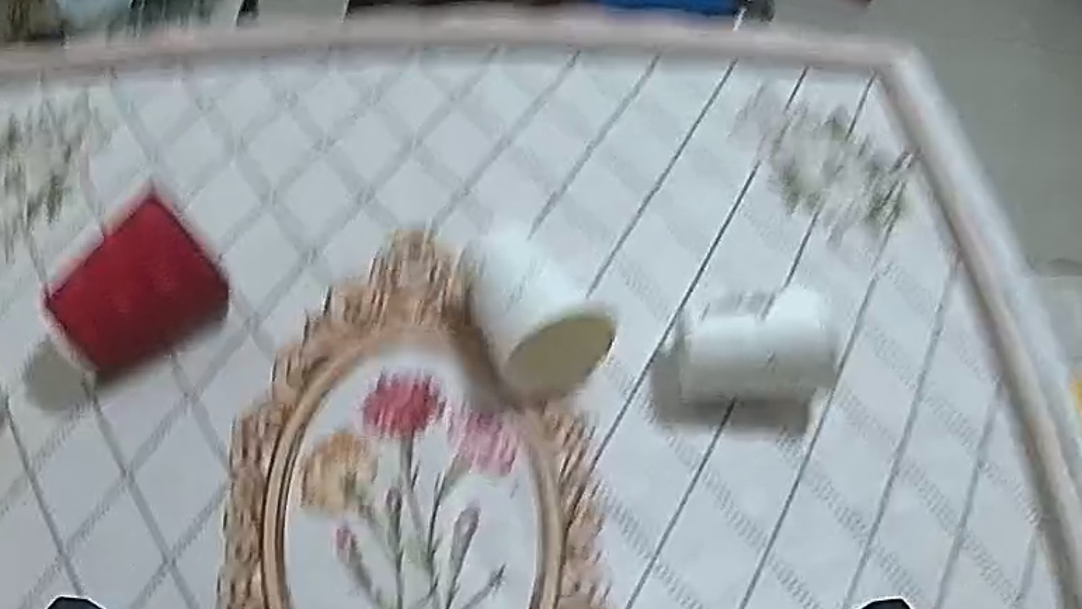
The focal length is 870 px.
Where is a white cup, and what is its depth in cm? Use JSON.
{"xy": [543, 333], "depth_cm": 47.7}
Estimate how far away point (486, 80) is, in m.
0.680
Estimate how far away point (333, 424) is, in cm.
51.6
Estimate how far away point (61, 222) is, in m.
0.596
